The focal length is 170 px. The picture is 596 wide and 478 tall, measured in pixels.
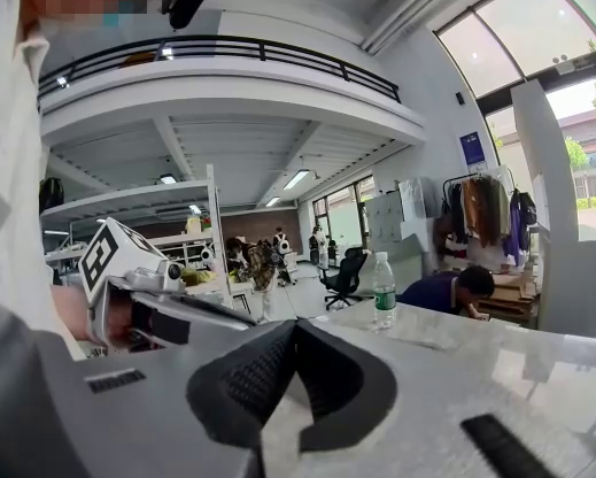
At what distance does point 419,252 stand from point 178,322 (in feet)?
9.998

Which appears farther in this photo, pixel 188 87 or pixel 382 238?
pixel 382 238

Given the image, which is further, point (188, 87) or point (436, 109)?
point (436, 109)

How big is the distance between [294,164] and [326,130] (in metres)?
1.279

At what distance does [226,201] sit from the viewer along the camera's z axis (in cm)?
482.5

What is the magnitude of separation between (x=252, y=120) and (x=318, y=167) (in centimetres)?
237.0

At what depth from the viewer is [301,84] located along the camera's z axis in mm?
1490

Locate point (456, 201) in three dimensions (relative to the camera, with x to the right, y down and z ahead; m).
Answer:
(2.215, -0.502, 1.880)

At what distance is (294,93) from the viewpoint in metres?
1.471

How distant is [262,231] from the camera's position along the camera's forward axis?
5.373m

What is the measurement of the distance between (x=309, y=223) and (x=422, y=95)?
13.646 feet

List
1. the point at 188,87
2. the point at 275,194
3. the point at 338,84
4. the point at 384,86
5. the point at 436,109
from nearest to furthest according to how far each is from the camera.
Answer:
the point at 188,87
the point at 338,84
the point at 436,109
the point at 384,86
the point at 275,194

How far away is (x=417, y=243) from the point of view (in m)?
2.436

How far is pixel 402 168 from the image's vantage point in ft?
9.760

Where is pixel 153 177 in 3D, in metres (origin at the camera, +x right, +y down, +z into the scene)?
(-2.894, -1.206, 2.731)

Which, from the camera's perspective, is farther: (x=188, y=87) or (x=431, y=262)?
(x=431, y=262)

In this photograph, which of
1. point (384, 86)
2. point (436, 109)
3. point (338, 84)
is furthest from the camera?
point (384, 86)

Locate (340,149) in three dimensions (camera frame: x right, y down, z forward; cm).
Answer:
(87.8, -182.9, 325.4)

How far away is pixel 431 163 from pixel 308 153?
231.4 centimetres

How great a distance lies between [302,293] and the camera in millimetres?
3741

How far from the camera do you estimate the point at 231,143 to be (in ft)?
7.977

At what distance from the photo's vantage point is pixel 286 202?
5.454 metres

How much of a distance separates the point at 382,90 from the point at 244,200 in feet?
14.449
